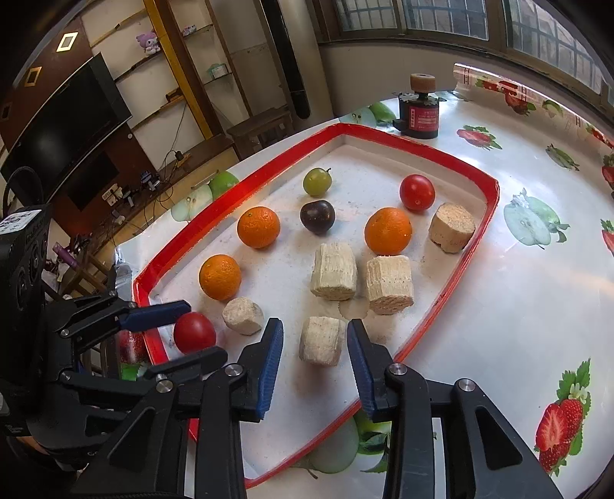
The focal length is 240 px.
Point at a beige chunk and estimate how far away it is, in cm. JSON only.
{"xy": [320, 341], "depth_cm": 12.4}
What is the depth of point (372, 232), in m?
0.159
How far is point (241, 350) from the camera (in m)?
0.153
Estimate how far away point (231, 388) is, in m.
0.069
